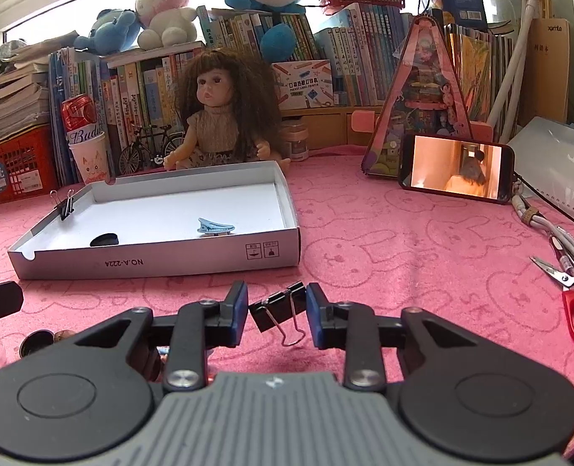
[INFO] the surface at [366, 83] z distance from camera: 58.7 centimeters
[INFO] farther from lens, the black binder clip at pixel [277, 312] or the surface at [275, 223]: the surface at [275, 223]
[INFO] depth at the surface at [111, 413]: 4.2 centimeters
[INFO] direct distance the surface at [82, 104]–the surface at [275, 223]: 43.2 centimeters
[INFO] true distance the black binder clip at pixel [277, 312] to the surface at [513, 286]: 20.2 centimeters
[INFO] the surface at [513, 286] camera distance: 20.9 centimeters
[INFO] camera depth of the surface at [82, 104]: 44.3 centimeters
